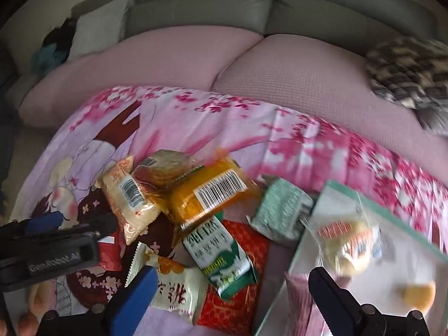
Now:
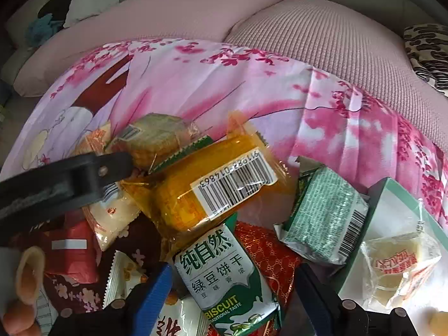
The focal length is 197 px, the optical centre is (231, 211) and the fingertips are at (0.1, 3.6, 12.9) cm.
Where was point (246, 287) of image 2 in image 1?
[229, 251]
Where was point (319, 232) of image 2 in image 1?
[275, 217]
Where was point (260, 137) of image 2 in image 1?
[235, 163]
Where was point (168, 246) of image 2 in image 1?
[178, 232]
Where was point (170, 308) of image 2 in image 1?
[179, 275]
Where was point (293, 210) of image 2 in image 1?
[258, 205]
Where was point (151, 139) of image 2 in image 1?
[166, 166]
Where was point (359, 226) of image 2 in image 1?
[307, 214]
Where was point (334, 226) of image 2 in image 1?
[286, 213]
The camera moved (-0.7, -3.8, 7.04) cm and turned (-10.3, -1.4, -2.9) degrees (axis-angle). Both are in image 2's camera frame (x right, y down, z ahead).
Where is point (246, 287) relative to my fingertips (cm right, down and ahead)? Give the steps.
Match in image 1: (229, 251)
Lens distortion: small
Corrected for the turn = (229, 251) rotated by (10.3, 1.4, 2.9) degrees = (233, 215)
Parallax in y = 215 - 287 = -72 px
Pixels from centre = 215 - 211 = 4 px
Depth = (focal length × move down - pixels from centre × move ahead) / parallax = (197 × (-3.8) - 4 × 7.04) / (-72) = (-748.6 - 28.16) / (-72) = -776.76 / (-72) = 10.8 cm
Right of the camera ≈ 0.8 cm
Down from the camera ≈ 4.4 cm
Offset = (right, down, depth) - fingertips = (0.8, 4.4, 10.8) - (0.1, 3.6, 12.9) = (0.7, 0.8, -2.1) cm
Between the fingers? yes
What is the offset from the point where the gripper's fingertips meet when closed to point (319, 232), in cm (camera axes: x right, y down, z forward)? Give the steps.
Match in image 1: (275, 217)
Lens distortion: small
Corrected for the turn = (275, 217) rotated by (10.3, 1.4, 2.9) degrees = (281, 184)
Parallax in y = 184 - 232 = -48 px
Pixels from centre = 184 - 211 = -27 px
Depth = (focal length × move down - pixels from centre × move ahead) / parallax = (197 × (-3.8) - (-27) × 7.04) / (-48) = (-748.6 - (-190.08)) / (-48) = -558.52 / (-48) = 11.6 cm
Right of the camera ≈ 5.6 cm
Down from the camera ≈ 1.3 cm
Offset = (right, down, depth) - fingertips = (5.6, 1.3, 11.6) - (0.1, 3.6, 12.9) = (5.5, -2.3, -1.3) cm
Between the fingers? no
